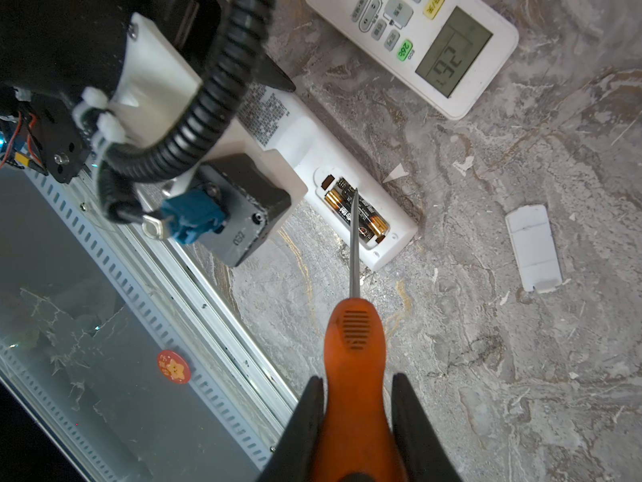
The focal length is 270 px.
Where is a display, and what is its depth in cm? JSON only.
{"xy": [464, 37], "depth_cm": 16.0}
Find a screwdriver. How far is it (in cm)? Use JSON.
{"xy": [356, 452], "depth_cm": 6.5}
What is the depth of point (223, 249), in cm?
10.5
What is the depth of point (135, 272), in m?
0.32
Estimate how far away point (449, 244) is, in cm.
21.1
